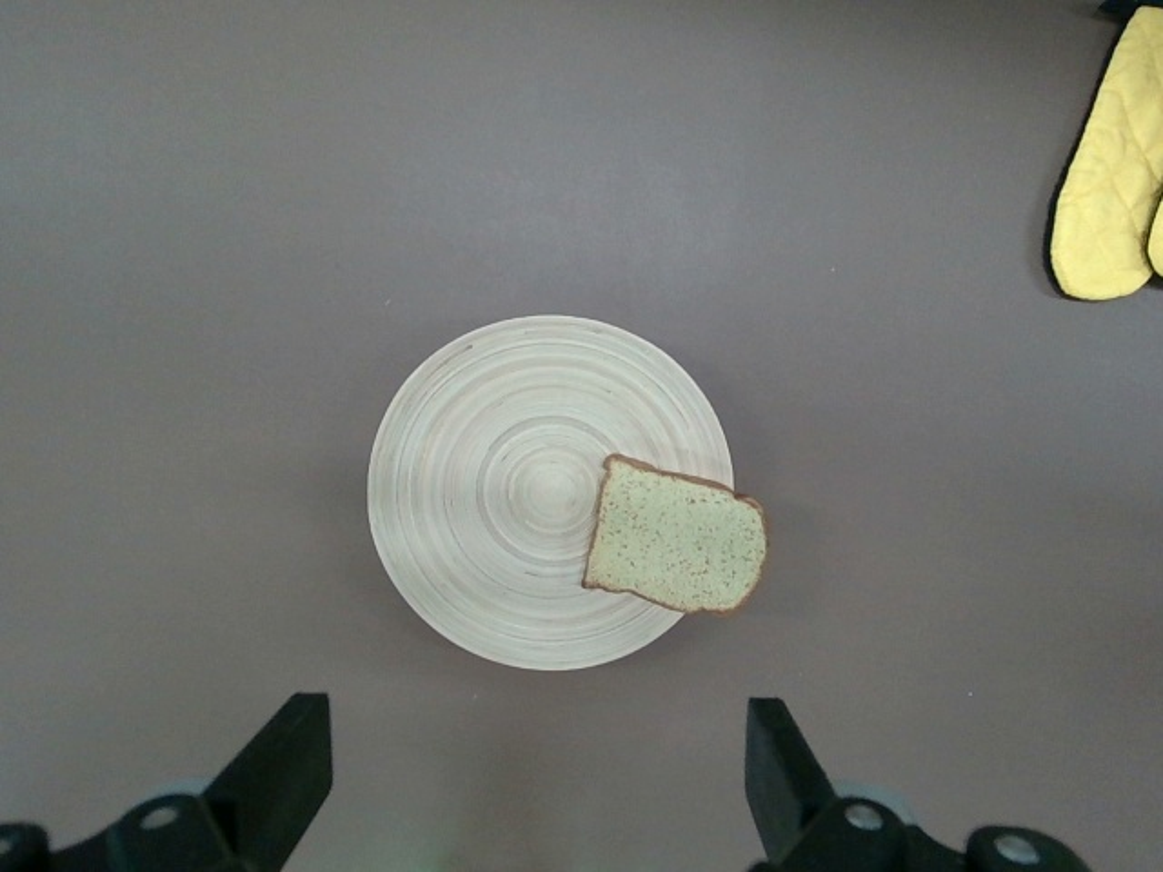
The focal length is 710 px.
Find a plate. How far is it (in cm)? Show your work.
Pixel: (495, 440)
Endpoints: (478, 654), (606, 326)
Apparent span = sqrt((606 - 478)^2 + (654 - 326)^2) = 352 px
Actual span ≈ 29.6 cm
Distance = focal length * actual span / apparent span = 710 * 29.6 / 352 = 59.7 cm
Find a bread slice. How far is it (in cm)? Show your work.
Pixel: (680, 544)
Endpoints: (598, 520), (764, 561)
Apparent span = sqrt((764 - 598)^2 + (561 - 520)^2) = 171 px
Actual span ≈ 13.7 cm
Distance = focal length * actual span / apparent span = 710 * 13.7 / 171 = 56.9 cm
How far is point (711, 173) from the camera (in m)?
0.570
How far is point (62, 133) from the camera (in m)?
0.557
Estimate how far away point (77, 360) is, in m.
0.588
